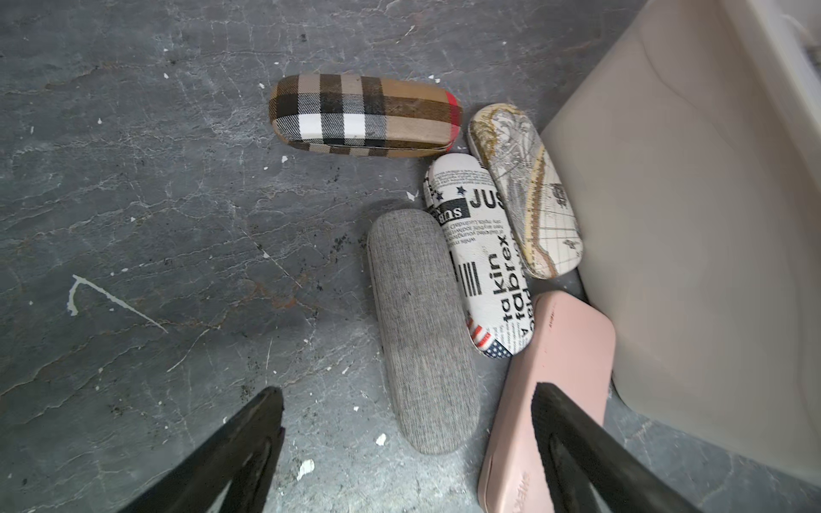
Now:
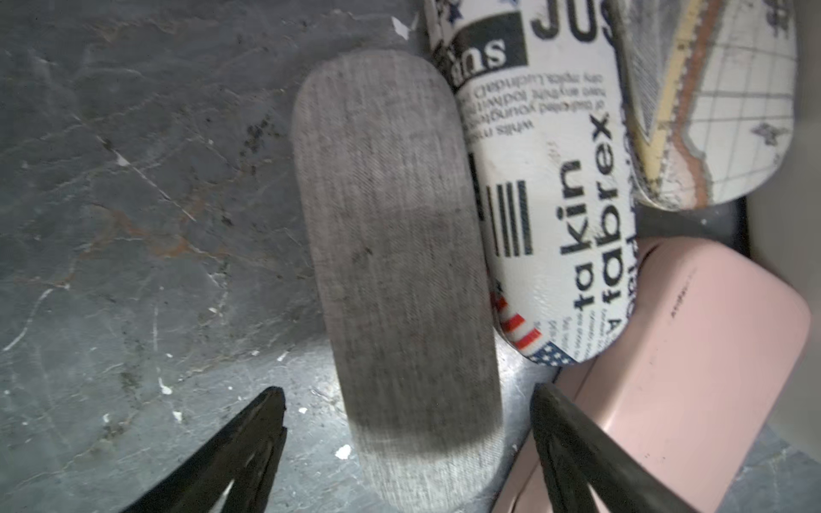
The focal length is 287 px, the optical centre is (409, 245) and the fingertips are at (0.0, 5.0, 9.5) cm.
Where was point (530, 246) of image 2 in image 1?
[480, 290]
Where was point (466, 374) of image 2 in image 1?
[457, 356]
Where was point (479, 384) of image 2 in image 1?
[464, 362]
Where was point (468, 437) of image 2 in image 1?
[461, 393]
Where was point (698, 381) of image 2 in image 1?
[570, 362]
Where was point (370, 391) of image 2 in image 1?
[410, 367]
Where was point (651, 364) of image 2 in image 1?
[545, 352]
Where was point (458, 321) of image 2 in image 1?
[451, 327]
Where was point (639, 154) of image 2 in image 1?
[523, 252]
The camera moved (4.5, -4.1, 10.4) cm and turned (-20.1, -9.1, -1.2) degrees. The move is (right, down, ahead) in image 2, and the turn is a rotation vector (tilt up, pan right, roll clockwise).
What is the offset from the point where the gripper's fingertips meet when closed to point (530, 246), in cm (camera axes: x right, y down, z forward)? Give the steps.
Match in image 1: (480, 290)
Lens distortion: small, but non-square pixels can throw off triangulation
Estimated depth ~ 9.6 cm
Right of the camera = (x - centre x) * depth / focal length = (530 - 409) * 9.6 / 287 = 4.0 cm
Down from the camera = (y - centre y) * depth / focal length = (246 - 245) * 9.6 / 287 = 0.0 cm
From the fingertips = (right, down, depth) - fingertips = (4.0, 0.0, 9.6) - (0.0, 5.0, 9.5) = (4.0, -5.0, 0.1) cm
Is that point where the fingertips would close? no
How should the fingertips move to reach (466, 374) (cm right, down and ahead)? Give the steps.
Match in image 1: (457, 356)
Lens distortion: small
Corrected for the turn = (457, 356) rotated by (20.1, 9.1, 1.2) degrees = (500, 254)
Disparity in y = 254 - 374 = -120 px
Pixels from centre = 254 - 245 = 9 px
Depth = (focal length * move down - pixels from centre * move ahead) / disparity = (287 * (-4.1) - 9 * 10.4) / (-120) = (-1176.7 - 93.6) / (-120) = -1270.3 / (-120) = 10.6 cm
Right of the camera ~ 2.1 cm
Down from the camera ~ 4.5 cm
From the fingertips = (right, down, depth) - fingertips = (2.1, 4.5, 10.6) - (0.0, 5.0, 9.5) = (2.1, -0.5, 1.1) cm
Is that point where the fingertips would close? maybe
